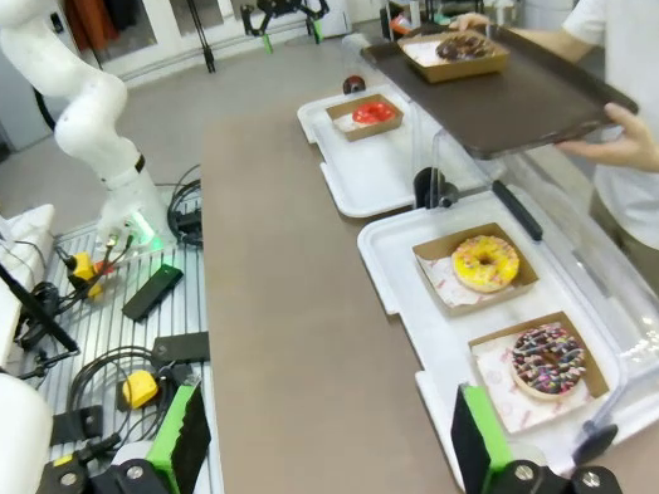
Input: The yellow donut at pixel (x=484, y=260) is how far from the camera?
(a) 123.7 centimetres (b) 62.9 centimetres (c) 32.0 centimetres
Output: (b)
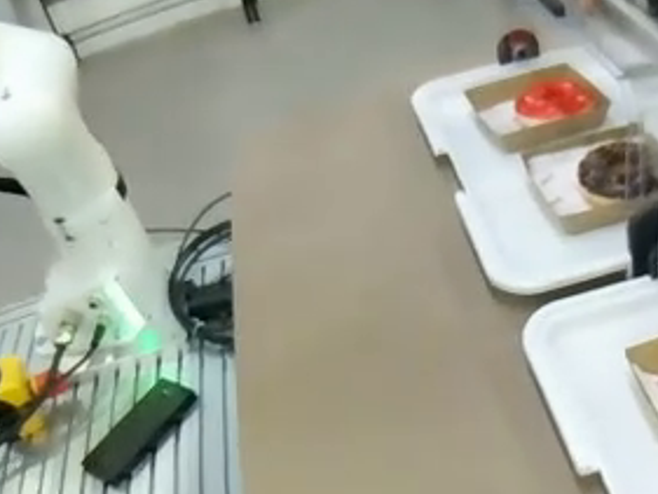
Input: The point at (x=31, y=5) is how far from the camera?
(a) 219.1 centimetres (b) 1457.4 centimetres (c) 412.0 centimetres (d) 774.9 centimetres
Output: (c)
